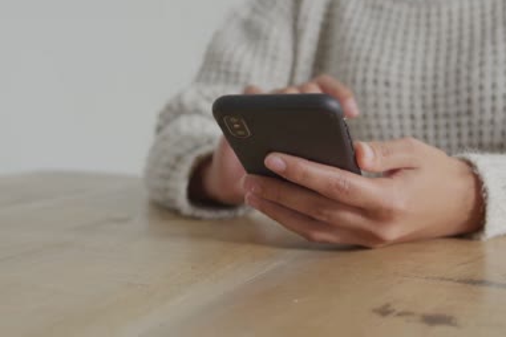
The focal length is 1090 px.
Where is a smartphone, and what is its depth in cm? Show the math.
Pixel: (286, 129)
Edge pixels: (214, 117), (351, 139)
Span in pixels = sqrt((351 - 214)^2 + (139 - 117)^2) = 139 px
Physical span ≈ 7.6 cm
Depth = focal length * physical span / span in pixels = 1090 * 7.6 / 139 = 59.6 cm
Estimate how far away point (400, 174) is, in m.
0.624
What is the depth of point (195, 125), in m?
0.813
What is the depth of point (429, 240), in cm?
64.4
